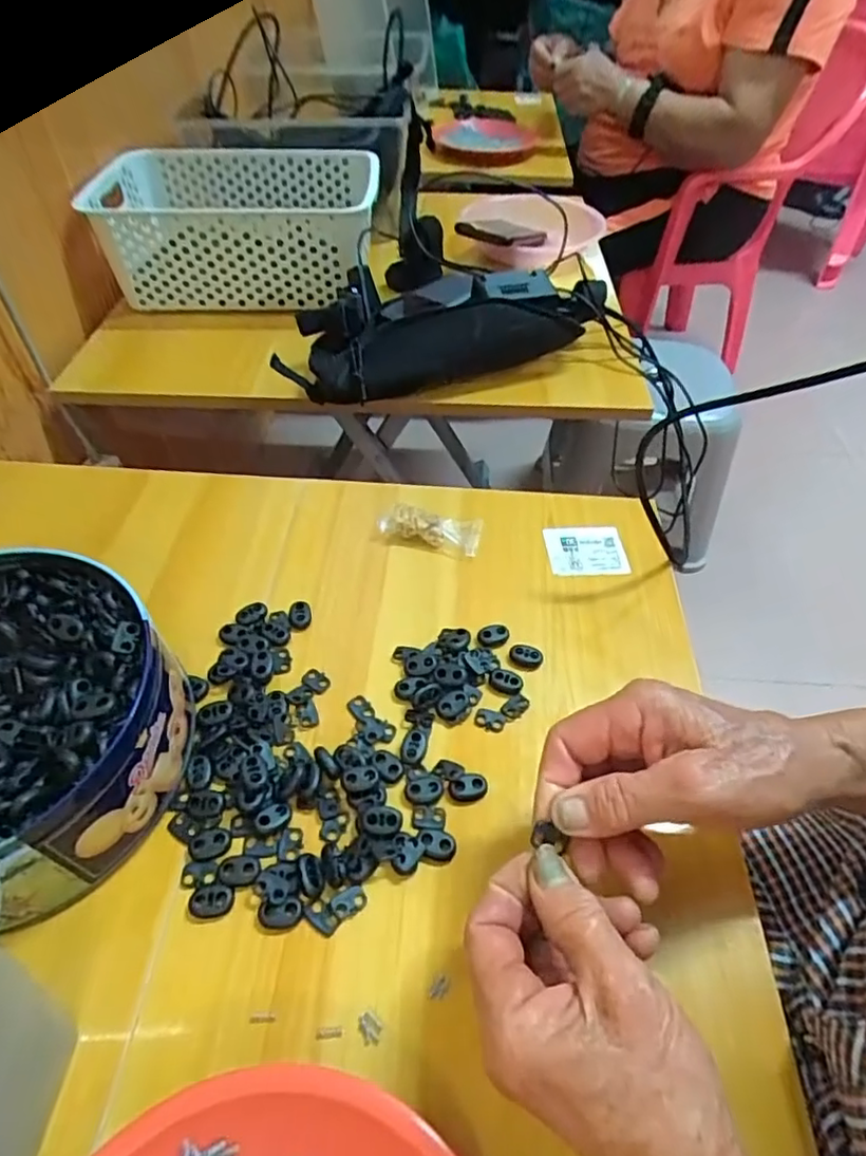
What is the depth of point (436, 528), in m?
0.475
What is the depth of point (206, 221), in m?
0.690
